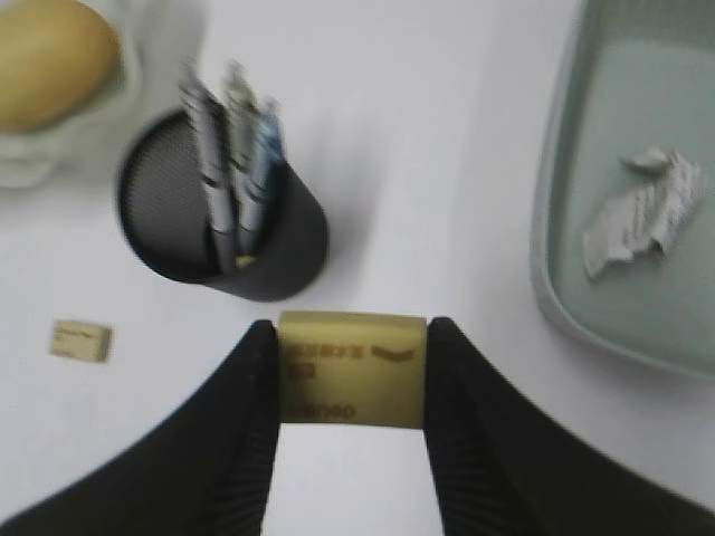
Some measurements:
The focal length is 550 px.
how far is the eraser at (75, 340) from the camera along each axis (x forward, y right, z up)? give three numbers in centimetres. (33.9, -17.4, -5.7)
